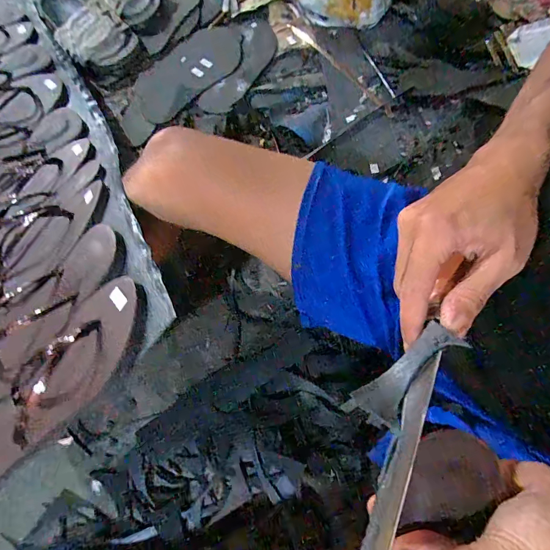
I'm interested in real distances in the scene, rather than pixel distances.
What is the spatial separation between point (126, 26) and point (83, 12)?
7.2 centimetres

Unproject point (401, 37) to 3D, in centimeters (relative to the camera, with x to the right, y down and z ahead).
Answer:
(26.1, -48.8, 80.3)

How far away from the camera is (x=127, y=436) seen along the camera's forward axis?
19.67 inches

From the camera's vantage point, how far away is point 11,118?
0.596m

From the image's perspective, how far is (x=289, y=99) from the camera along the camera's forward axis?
27.56 inches

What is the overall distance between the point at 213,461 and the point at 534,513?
373mm

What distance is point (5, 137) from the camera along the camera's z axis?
0.582 meters

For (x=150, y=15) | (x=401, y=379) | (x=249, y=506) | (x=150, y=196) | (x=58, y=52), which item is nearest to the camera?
(x=401, y=379)

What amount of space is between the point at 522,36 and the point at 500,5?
0.432ft

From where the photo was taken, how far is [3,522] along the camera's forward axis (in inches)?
18.61

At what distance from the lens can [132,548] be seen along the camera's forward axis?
441mm

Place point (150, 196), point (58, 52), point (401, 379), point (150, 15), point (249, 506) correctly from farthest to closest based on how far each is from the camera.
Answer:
1. point (150, 15)
2. point (58, 52)
3. point (249, 506)
4. point (150, 196)
5. point (401, 379)

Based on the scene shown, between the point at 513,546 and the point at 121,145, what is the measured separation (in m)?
0.691

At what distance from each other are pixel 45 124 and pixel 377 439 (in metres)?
0.665

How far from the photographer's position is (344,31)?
749 millimetres

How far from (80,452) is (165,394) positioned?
0.128m

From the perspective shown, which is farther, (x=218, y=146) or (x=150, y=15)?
(x=150, y=15)

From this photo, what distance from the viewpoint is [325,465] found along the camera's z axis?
1.559 feet

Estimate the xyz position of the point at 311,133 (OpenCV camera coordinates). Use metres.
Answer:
(0.064, -0.248, 0.680)

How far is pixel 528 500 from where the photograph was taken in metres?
0.222

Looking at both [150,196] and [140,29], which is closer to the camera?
[150,196]

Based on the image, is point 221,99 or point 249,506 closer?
point 249,506

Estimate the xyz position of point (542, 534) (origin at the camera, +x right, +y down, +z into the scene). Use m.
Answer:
(0.146, 0.142, 0.204)
